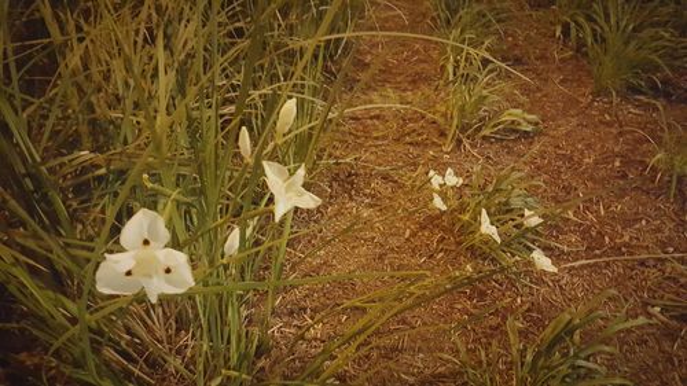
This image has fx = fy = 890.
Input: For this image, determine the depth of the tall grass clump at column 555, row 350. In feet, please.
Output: It's about 5.3 ft away.
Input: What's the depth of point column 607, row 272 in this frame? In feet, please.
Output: 6.3 ft or so.
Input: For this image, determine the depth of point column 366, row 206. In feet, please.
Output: About 6.8 ft from the camera.
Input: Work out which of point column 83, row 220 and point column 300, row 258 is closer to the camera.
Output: Point column 83, row 220 is closer.
